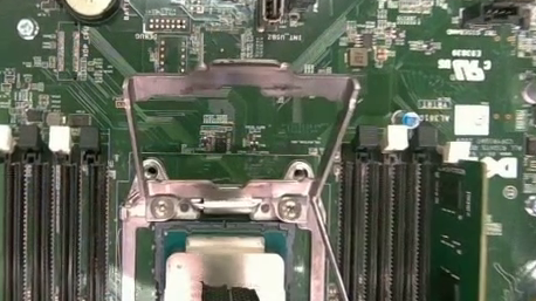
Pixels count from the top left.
(1) Tell me the width of the white sticker at x=469, y=117 in the real world.
Solution: approx. 1.4 centimeters
